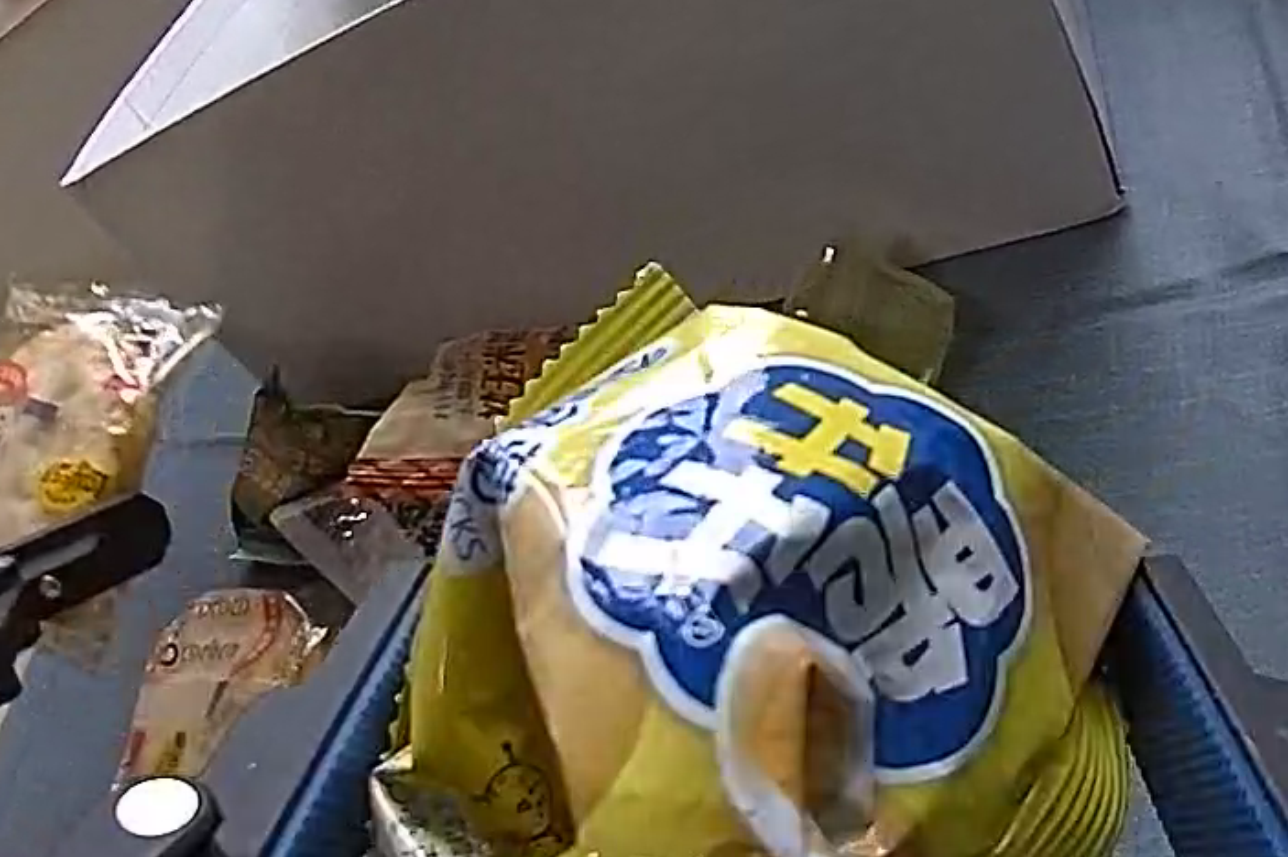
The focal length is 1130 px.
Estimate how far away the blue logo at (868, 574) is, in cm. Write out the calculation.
Real size ≈ 3.7 cm
Endpoints: (594, 490), (1027, 624)
Size in pixels = √((1027 − 594)² + (624 − 490)²) = 453 px
Distance from the camera = focal length × real size ÷ size in pixels = 1130 × 3.7 ÷ 453 = 9.2 cm
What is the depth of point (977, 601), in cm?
8.8
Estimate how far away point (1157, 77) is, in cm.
28.9
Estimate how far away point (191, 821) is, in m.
0.07
